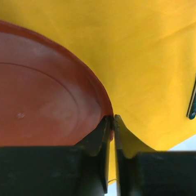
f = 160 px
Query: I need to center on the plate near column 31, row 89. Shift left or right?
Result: Left.
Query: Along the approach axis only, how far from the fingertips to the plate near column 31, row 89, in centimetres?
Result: 1.8 cm.
